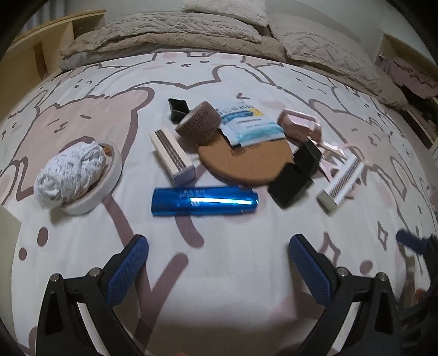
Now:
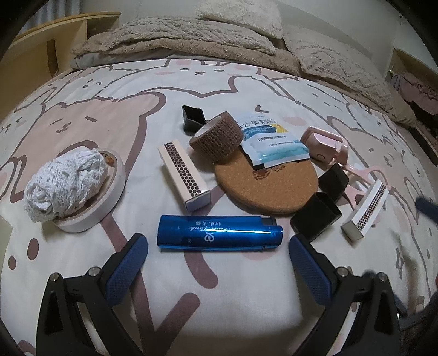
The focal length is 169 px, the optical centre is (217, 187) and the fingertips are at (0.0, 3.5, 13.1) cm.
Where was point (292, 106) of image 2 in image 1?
[273, 92]
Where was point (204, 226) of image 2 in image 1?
[191, 195]
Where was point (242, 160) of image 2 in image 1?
[221, 141]
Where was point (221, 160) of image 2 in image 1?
[202, 142]
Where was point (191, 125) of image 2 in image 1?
[177, 115]
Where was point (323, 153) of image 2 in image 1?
[298, 132]
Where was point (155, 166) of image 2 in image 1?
[148, 151]
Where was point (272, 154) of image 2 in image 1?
[248, 135]
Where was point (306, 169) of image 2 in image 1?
[281, 146]
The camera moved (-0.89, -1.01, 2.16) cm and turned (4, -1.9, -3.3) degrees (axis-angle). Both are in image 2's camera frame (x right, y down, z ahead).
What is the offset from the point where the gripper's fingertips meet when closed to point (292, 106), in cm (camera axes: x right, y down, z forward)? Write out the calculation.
Match in image 1: (273, 92)
Lens distortion: too large to triangulate
Estimated depth ≈ 24.4 cm
Right of the camera ≈ 12.9 cm
Down from the camera ≈ -13.9 cm
Offset = (right, down, depth) − fingertips = (12.9, -13.9, 24.4) − (0.0, 3.5, 13.1) = (12.9, -17.4, 11.3) cm
If I closed now, would that point be between the fingertips? no
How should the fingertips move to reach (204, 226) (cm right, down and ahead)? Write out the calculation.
Match in image 1: (191, 195)
Lens distortion: small
Without the rotation = (191, 195) rotated by (-4, 1.9, 3.3) degrees = (196, 205)
Disparity in y = 205 − 226 = -21 px
Pixels from centre = 205 − 187 = 18 px
Depth = (focal length × move down − pixels from centre × move ahead) ÷ disparity = (169 × (-1.01) − 18 × 2.16) ÷ (-21) = (-170.69 − 38.88) ÷ (-21) = -209.57 ÷ (-21) = 10.0 cm
Right of the camera = (x − centre x) × depth ÷ focal length = (204 − 217) × 10.0 ÷ 169 = -0.8 cm
Down from the camera = (y − centre y) × depth ÷ focal length = (226 − 187) × 10.0 ÷ 169 = 2.3 cm
Offset = (right, down, depth) − fingertips = (-0.8, 2.3, 10.0) − (0.0, 3.5, 13.1) = (-0.8, -1.2, -3.1) cm
If I closed now, would that point be between the fingertips? no
